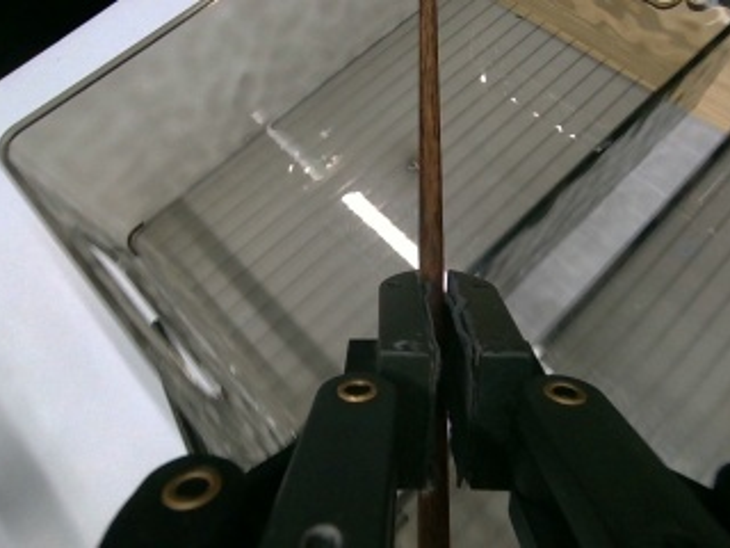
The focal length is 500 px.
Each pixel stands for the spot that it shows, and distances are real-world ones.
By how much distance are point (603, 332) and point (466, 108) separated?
0.129m

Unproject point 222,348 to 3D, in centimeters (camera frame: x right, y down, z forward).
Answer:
(-6.2, 3.2, 21.7)

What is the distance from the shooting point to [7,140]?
0.178 m

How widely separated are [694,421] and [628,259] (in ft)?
0.226

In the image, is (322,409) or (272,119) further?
(272,119)

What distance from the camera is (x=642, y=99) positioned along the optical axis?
9.41 inches

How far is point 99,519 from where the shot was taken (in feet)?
0.653

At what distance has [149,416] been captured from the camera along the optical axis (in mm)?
213

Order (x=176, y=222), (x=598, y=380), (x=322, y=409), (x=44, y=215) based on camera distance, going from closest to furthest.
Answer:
(x=322, y=409), (x=44, y=215), (x=598, y=380), (x=176, y=222)

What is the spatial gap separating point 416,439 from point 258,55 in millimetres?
210

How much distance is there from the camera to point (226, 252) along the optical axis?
9.36 inches

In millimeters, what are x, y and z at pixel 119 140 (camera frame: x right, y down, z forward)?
(-103, -56, 211)

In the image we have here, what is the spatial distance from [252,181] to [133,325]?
0.123 metres

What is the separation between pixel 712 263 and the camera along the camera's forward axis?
0.670 ft

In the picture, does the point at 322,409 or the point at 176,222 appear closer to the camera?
the point at 322,409

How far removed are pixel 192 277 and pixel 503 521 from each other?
0.167 metres

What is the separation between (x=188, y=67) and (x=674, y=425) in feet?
0.791

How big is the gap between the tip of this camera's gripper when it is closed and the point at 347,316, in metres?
0.106

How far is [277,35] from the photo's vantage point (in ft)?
0.758

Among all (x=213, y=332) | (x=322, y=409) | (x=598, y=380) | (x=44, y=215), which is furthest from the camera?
(x=213, y=332)

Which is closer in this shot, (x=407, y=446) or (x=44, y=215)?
(x=407, y=446)

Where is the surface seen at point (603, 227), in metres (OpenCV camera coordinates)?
(0.107, -0.021, 0.217)

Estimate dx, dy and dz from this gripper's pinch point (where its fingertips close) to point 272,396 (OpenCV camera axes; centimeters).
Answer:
(-5.1, 4.4, 9.5)

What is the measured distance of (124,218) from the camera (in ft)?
0.782

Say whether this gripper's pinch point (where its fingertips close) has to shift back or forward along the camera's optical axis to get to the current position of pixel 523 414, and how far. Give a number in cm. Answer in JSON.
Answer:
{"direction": "back", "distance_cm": 4.5}

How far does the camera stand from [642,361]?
7.58 inches

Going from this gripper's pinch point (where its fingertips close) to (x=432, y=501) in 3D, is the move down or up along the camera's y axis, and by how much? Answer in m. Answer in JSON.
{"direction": "down", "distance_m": 0.031}
